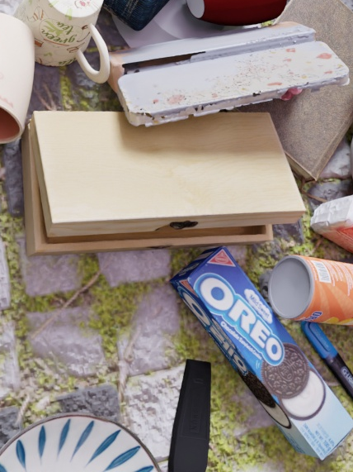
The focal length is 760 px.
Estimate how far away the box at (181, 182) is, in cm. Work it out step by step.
Edges: (23, 184), (293, 172)
Physical size ≈ 26.0 cm
Apparent size = sqrt((293 - 23)^2 + (184 - 172)^2) = 270 px
Distance = focal length * physical size / apparent size = 760 * 26.0 / 270 = 73.2 cm
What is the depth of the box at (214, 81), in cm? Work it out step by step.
Edges: (115, 92), (330, 48)
Physical size ≈ 21.6 cm
Apparent size = sqrt((330 - 115)^2 + (92 - 48)^2) = 219 px
Distance = focal length * physical size / apparent size = 760 * 21.6 / 219 = 75.0 cm
